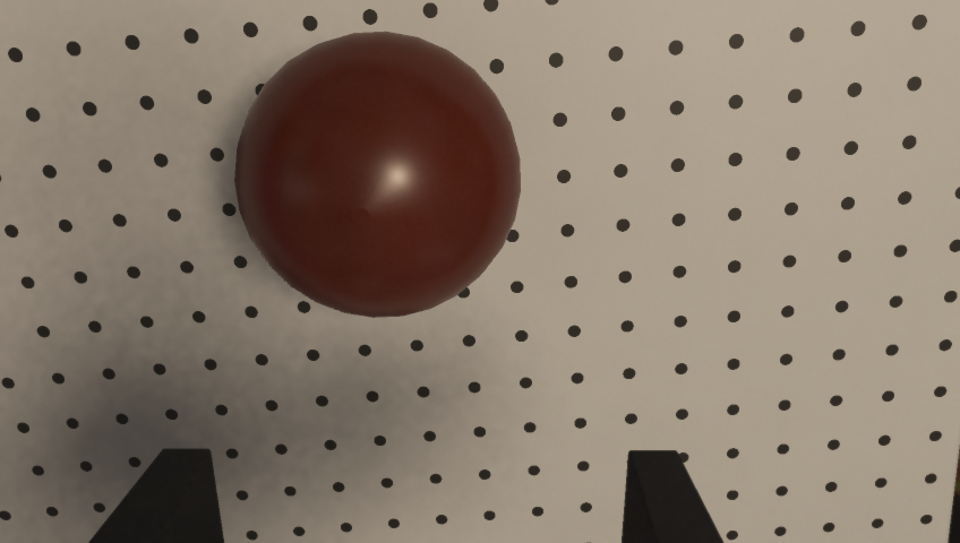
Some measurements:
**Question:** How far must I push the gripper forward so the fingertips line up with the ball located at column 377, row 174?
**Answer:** Approx. 5.5 centimetres.

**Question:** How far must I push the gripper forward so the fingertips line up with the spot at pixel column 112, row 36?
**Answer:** Approx. 12.0 centimetres.

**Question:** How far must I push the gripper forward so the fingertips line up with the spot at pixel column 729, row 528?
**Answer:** Approx. 11.8 centimetres.

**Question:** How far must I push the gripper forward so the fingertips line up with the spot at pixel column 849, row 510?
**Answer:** Approx. 11.9 centimetres.

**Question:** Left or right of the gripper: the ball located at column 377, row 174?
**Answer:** It's left for the ball located at column 377, row 174.

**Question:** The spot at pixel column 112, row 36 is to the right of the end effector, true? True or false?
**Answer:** false

